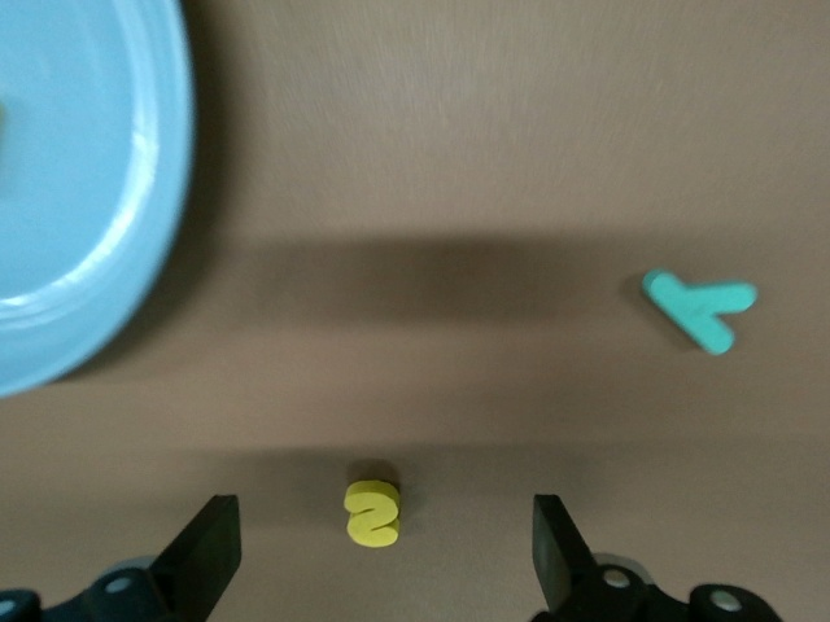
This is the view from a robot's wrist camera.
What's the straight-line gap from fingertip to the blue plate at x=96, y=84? roughly 0.156m
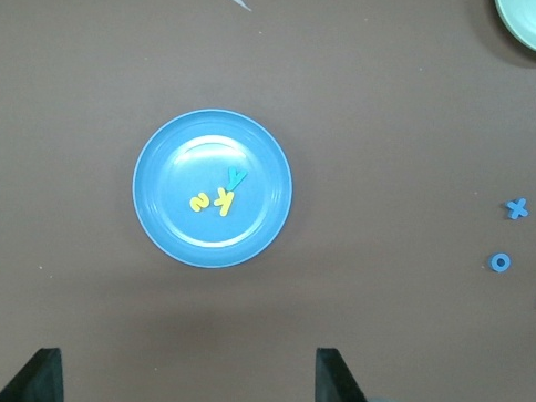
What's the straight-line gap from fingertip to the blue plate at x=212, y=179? roughly 0.395m
